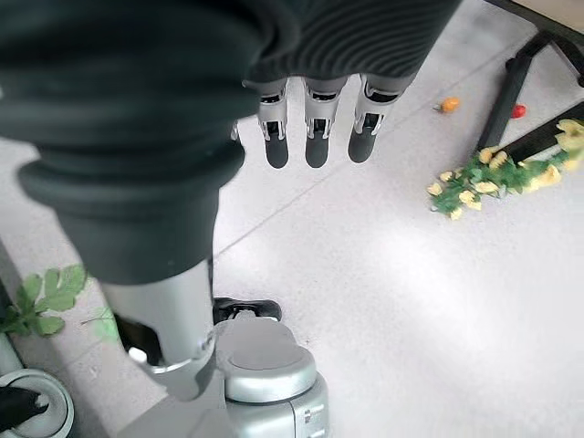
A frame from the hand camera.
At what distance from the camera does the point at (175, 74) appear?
Seen from the camera, the point at (175, 74) lies at a depth of 4.6 cm.
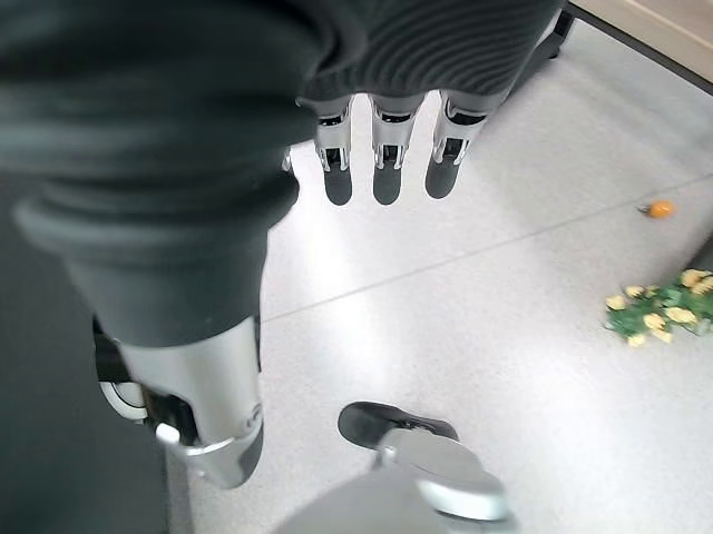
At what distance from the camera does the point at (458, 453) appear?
Seen from the camera, the point at (458, 453) lies at a depth of 28.2 cm.
